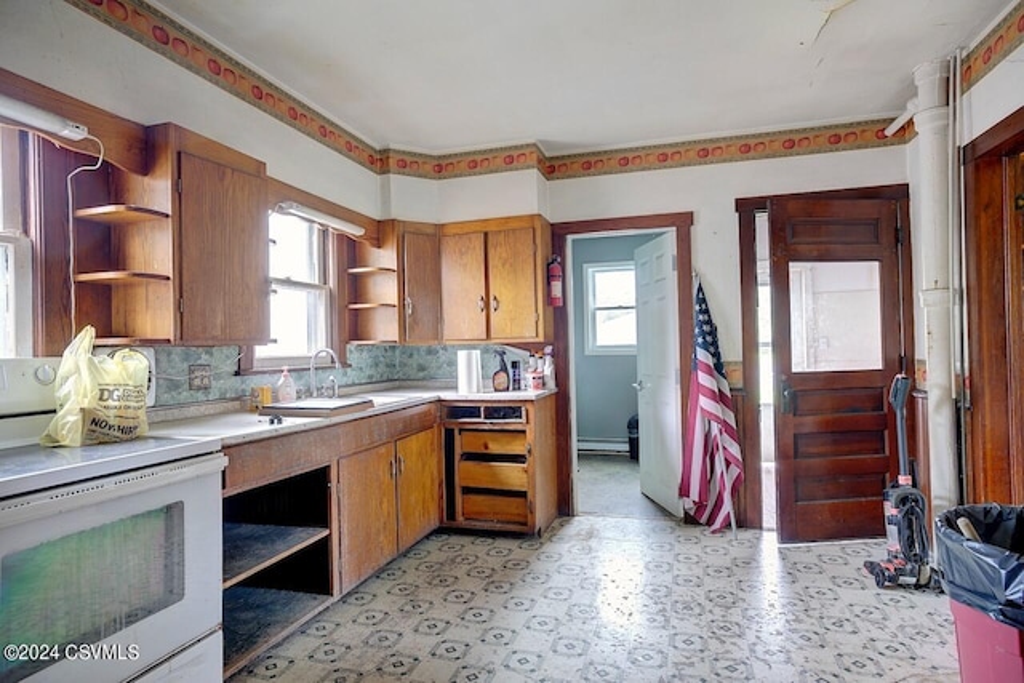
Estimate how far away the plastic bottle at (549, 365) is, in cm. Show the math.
Endpoints: (548, 345), (550, 390)
Real size ≈ 32.6 cm
Size in pixels = √((550 - 548)² + (390 - 345)²) = 45 px
Focal length ≈ 540 px
Distance from the camera = focal length · real size / size in pixels = 540 · 32.6 / 45 = 391.2 cm
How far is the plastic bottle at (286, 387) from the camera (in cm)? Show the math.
Endpoints: (284, 366), (288, 402)
Real size ≈ 19.6 cm
Size in pixels = √((288 - 284)² + (402 - 366)²) = 36 px
Distance from the camera = focal length · real size / size in pixels = 540 · 19.6 / 36 = 294.0 cm
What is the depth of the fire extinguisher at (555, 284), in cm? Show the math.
Endpoints: (554, 254), (557, 308)
Real size ≈ 37.8 cm
Size in pixels = √((557 - 554)² + (308 - 254)²) = 54 px
Distance from the camera = focal length · real size / size in pixels = 540 · 37.8 / 54 = 378.0 cm
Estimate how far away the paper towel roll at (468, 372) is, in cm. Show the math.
Endpoints: (469, 349), (469, 394)
Real size ≈ 30.6 cm
Size in pixels = 394 - 349 = 45 px
Distance from the camera = focal length · real size / size in pixels = 540 · 30.6 / 45 = 367.2 cm
